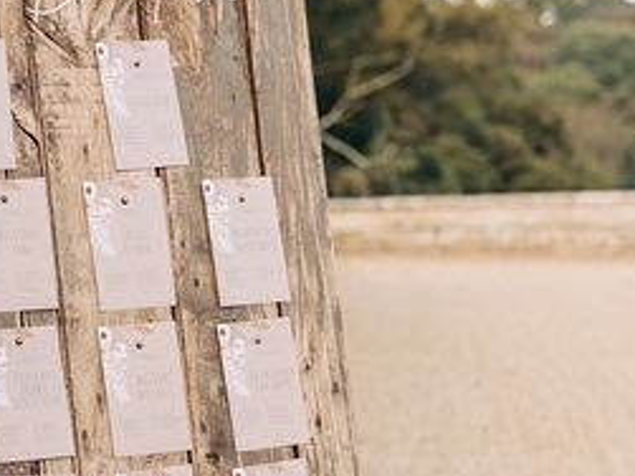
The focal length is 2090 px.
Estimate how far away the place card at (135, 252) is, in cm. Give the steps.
Endpoints: (118, 177), (134, 312)
Actual size ≈ 24.6 cm
Size in pixels = √((134 − 118)² + (312 − 177)²) = 136 px
Depth = focal length × actual size / size in pixels = 2090 × 24.6 / 136 = 378.0 cm
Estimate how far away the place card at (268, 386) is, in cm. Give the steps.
Endpoints: (255, 320), (271, 450)
Actual size ≈ 24.0 cm
Size in pixels = √((271 − 255)² + (450 − 320)²) = 131 px
Depth = focal length × actual size / size in pixels = 2090 × 24.0 / 131 = 382.9 cm
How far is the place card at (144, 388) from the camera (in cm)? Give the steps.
Endpoints: (137, 324), (153, 456)
Actual size ≈ 23.9 cm
Size in pixels = √((153 − 137)² + (456 − 324)²) = 133 px
Depth = focal length × actual size / size in pixels = 2090 × 23.9 / 133 = 375.6 cm
